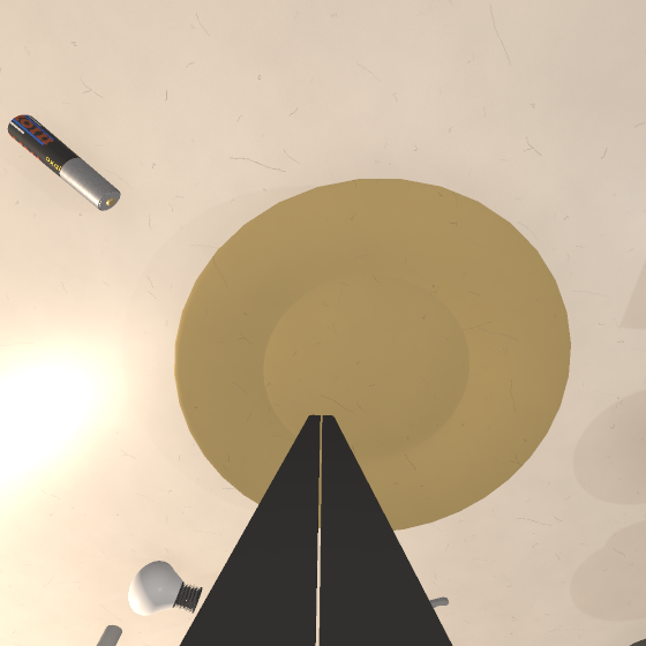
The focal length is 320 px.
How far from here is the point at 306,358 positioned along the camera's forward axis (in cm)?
19.8

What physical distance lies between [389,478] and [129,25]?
293mm

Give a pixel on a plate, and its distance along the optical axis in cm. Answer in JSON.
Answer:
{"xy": [376, 344], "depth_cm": 19.4}

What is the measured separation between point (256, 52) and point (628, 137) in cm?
19.0

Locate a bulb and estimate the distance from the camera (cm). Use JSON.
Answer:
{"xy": [160, 590], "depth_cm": 24.0}

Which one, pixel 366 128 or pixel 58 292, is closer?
pixel 366 128

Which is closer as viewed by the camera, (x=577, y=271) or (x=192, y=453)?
(x=577, y=271)

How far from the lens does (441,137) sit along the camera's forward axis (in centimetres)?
16.2

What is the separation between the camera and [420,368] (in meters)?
0.199

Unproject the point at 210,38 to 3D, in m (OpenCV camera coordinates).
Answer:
(-0.053, -0.135, 0.150)

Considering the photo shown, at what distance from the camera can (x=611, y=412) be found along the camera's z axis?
0.695 feet

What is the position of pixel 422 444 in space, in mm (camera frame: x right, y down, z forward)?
(69, 84, 217)

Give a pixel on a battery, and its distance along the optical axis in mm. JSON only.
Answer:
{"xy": [64, 162], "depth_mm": 155}

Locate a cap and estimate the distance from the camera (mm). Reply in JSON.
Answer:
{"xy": [110, 636], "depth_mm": 285}

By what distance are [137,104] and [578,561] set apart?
0.438 metres

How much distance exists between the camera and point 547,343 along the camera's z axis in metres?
0.177

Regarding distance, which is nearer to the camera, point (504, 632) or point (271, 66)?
point (271, 66)

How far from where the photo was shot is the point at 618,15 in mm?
145

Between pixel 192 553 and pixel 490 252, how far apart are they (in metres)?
0.314

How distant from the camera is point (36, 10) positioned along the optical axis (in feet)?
0.484

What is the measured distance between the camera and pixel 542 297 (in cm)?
16.8
